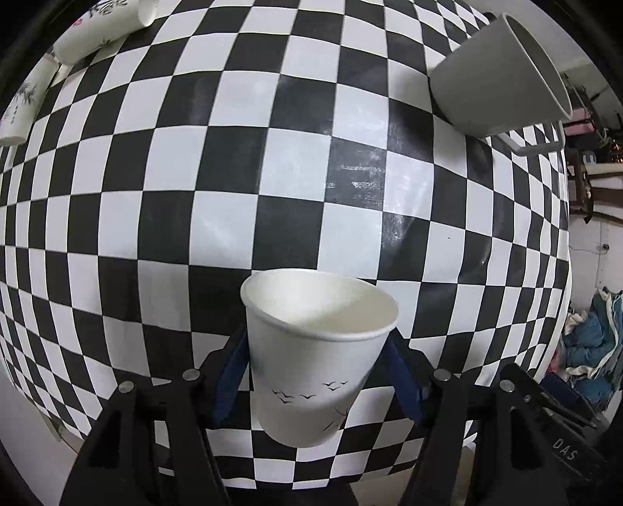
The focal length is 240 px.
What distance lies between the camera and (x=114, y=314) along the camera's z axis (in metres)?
0.119

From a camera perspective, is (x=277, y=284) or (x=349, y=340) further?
(x=277, y=284)

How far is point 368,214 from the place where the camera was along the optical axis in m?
0.139

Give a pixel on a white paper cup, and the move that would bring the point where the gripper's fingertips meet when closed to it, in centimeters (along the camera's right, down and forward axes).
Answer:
[312, 350], offset (0.0, -0.7, -5.7)

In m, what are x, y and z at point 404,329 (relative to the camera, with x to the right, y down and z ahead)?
(0.064, 0.047, 0.156)

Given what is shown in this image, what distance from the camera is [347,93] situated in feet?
0.411

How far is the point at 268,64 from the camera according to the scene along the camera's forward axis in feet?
0.372

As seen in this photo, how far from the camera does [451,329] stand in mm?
165

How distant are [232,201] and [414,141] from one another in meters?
0.125

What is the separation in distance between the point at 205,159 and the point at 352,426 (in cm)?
22.1

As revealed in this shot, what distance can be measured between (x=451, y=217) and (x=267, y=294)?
0.136m

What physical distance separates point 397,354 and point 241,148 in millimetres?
132

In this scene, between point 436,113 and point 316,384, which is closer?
point 316,384

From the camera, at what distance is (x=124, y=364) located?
124 mm

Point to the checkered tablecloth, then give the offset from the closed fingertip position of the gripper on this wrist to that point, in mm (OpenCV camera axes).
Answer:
(233, 194), offset (-44, -73, -6)

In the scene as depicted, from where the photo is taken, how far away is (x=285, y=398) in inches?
3.41

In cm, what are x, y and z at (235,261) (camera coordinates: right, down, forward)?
(-4.4, -0.1, 13.0)

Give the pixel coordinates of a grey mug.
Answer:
(502, 73)

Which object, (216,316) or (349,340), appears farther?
(216,316)

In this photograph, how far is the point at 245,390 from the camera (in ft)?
0.473
